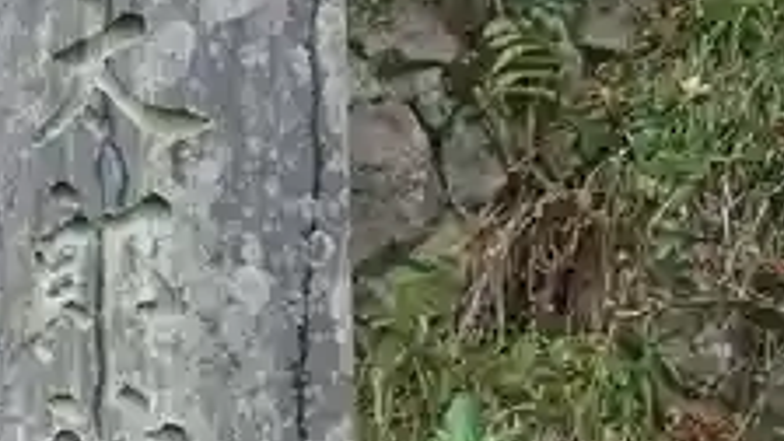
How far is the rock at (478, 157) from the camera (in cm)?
511.3
